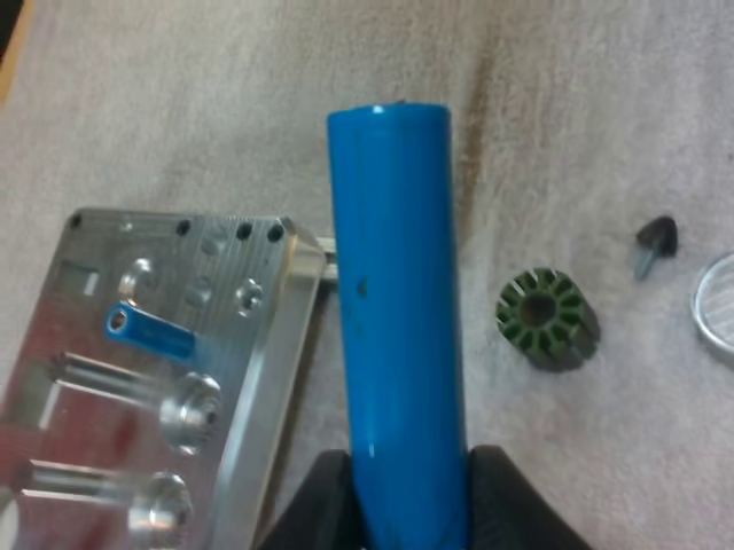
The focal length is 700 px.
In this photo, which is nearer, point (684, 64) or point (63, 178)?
point (684, 64)

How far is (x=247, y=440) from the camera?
33.9 cm

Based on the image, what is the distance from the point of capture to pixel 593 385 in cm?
32.1

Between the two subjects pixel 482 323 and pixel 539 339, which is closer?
pixel 539 339

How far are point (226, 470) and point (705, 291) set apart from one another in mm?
227

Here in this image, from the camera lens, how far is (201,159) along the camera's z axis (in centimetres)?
48.3

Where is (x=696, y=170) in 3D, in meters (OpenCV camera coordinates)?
(0.149, -0.056, 0.333)

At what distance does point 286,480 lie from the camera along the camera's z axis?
0.37 m

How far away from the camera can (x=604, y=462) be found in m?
0.31

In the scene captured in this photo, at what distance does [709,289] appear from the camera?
28.9 centimetres

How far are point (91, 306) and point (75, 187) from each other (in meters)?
0.17

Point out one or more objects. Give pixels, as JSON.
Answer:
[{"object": "cylinder", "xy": [396, 311]}]

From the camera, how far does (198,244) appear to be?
0.38 m

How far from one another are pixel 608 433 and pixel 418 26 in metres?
0.27

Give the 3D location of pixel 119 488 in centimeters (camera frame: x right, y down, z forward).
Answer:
(-13.2, 10.1, 35.4)

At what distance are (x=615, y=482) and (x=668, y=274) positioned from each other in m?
0.10

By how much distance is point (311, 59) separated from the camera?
46.7cm

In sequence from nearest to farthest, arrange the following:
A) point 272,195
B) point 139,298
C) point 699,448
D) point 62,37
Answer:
point 699,448 < point 139,298 < point 272,195 < point 62,37
